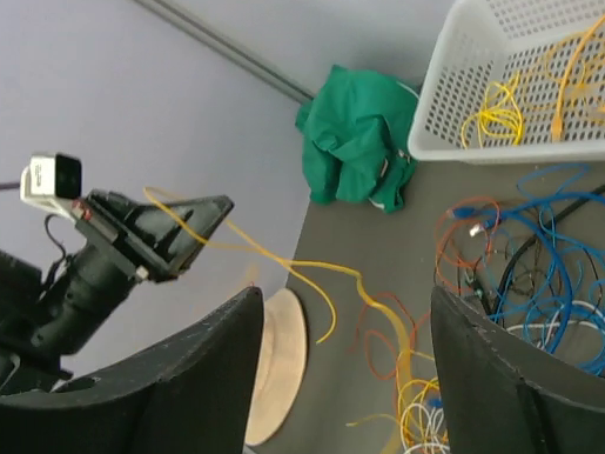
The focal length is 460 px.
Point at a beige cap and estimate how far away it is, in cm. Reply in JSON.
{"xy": [281, 367], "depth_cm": 80.2}
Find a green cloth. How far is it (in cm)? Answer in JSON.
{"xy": [354, 126], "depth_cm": 72.7}
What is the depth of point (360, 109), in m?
0.72
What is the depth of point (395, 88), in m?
0.72
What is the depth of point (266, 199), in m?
0.99
